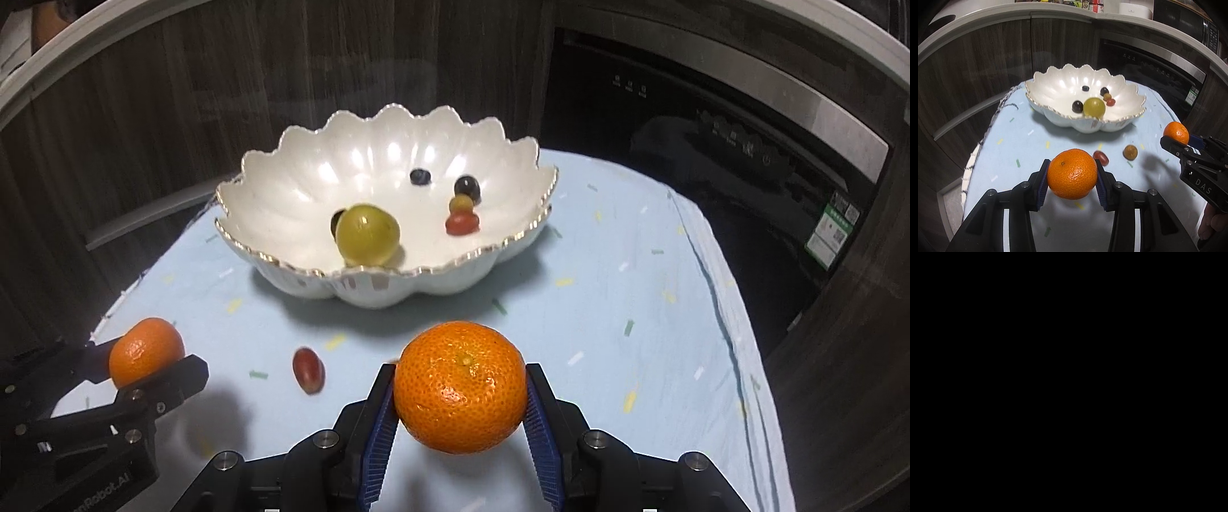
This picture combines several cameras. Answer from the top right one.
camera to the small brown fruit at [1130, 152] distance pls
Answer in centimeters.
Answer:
The small brown fruit at [1130, 152] sits about 18.7 cm away.
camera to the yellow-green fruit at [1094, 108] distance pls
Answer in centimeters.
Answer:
The yellow-green fruit at [1094, 108] sits about 22.7 cm away.
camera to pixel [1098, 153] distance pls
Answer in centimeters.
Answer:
Pixel [1098, 153] sits about 18.8 cm away.
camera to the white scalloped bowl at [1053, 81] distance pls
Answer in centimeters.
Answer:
The white scalloped bowl at [1053, 81] sits about 32.5 cm away.
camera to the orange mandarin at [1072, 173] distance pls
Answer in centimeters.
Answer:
The orange mandarin at [1072, 173] sits about 8.5 cm away.
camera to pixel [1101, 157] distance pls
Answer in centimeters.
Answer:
Pixel [1101, 157] sits about 18.5 cm away.
